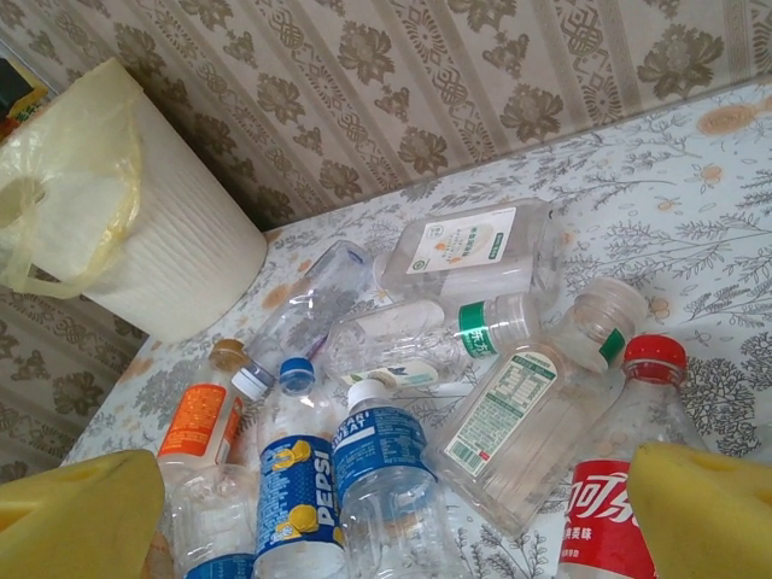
Relative to the red-labelled bottle near (615, 502), is steering to the left a move away from or toward it?
away from
Is it true that the red-labelled bottle near (615, 502) is anywhere but the right half of the image?
no
From the camera's view, would pushing the blue-labelled bottle near (391, 477) on its left side make it slide toward the orange-labelled bottle near (199, 422)?
no
To make the orange-labelled bottle near (199, 422) as far from the camera as the blue-labelled bottle near (391, 477), which way would the orange-labelled bottle near (199, 422) need to move, toward the camera or away from the camera?
toward the camera
